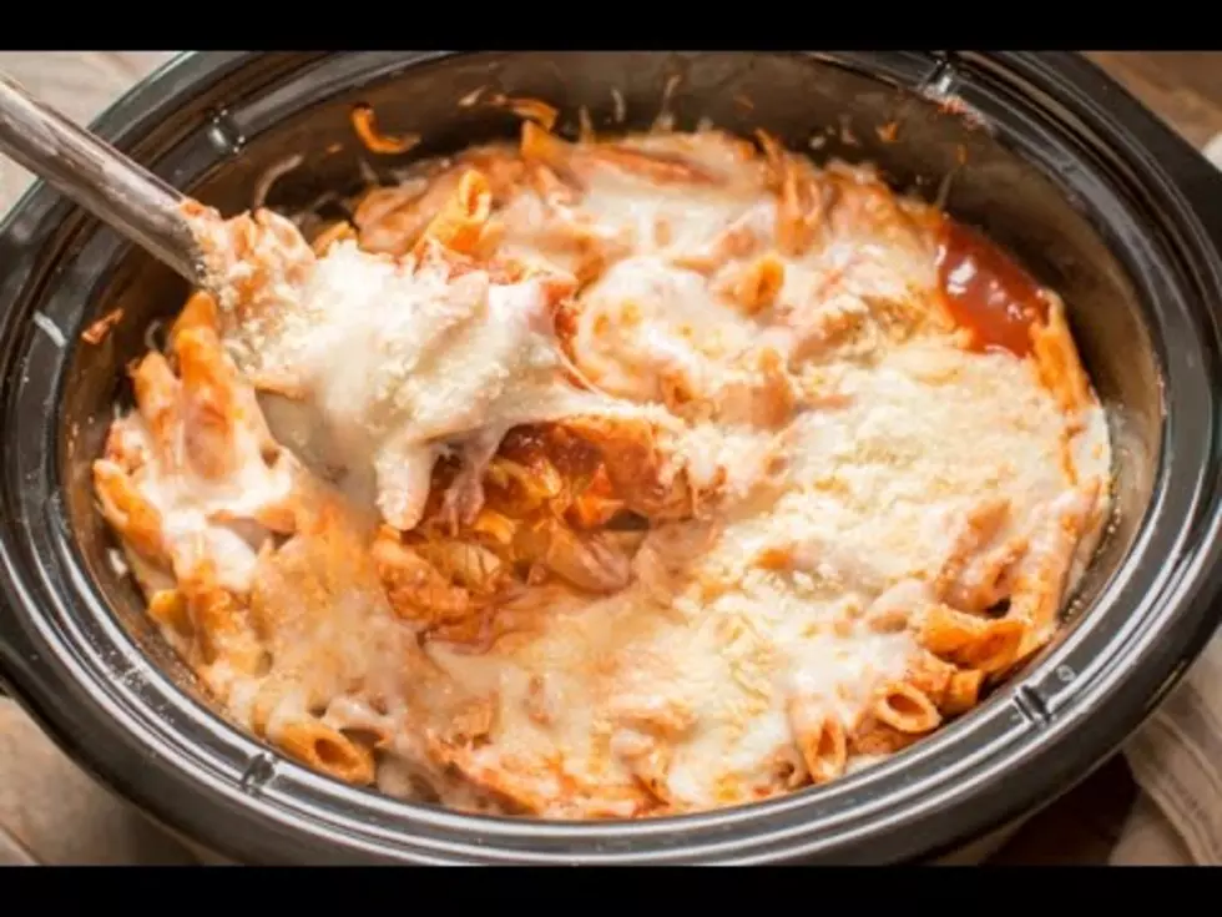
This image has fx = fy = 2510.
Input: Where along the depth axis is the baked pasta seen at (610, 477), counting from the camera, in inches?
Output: 24.9 inches
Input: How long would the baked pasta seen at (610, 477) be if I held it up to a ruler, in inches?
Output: 10.2 inches
